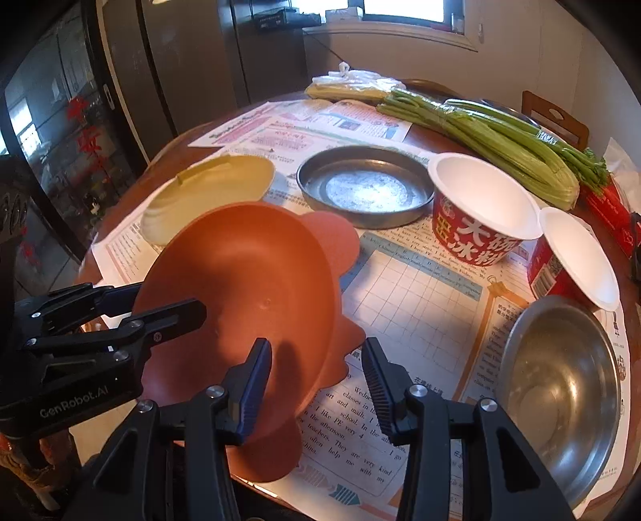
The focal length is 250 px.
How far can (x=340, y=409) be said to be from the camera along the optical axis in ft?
0.406

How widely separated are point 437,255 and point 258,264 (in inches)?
5.37

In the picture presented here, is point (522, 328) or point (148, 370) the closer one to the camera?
point (522, 328)

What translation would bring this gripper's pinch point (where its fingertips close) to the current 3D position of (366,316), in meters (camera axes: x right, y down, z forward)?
(0.030, -0.013, 0.026)

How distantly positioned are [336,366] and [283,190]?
19.7 centimetres

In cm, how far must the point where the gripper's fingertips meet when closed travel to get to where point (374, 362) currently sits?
4.0

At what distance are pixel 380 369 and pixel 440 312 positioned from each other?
86mm

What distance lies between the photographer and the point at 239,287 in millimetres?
154

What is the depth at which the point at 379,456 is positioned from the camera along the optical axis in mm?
106

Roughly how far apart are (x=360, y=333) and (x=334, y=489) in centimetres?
9.0

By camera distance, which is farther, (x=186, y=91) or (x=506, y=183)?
(x=186, y=91)

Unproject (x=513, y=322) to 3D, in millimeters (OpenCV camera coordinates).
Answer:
(147, 31, 140)

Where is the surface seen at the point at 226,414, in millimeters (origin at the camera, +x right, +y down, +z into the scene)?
(-30, 44, 69)

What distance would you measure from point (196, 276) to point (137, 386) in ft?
0.308

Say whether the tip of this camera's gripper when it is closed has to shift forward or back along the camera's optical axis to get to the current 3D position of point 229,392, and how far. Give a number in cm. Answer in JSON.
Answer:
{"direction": "back", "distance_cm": 5.2}

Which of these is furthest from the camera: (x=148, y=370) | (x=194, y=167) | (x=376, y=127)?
(x=376, y=127)

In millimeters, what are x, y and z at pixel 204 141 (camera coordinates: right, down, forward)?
(-218, -269, 383)

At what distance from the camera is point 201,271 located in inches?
6.00

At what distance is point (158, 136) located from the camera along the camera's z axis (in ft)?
3.288

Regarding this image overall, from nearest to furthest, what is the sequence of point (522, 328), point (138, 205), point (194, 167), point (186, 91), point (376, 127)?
point (522, 328)
point (194, 167)
point (138, 205)
point (376, 127)
point (186, 91)

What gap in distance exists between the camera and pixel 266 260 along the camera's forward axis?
0.500 ft

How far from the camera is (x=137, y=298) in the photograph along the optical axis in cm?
12.8

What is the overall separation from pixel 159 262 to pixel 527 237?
0.247 m

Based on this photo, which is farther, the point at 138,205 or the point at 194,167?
the point at 138,205

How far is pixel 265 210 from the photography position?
0.469 feet

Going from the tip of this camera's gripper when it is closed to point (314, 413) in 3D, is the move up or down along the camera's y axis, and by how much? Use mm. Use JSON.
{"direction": "down", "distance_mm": 38}

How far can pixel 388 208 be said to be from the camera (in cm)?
21.8
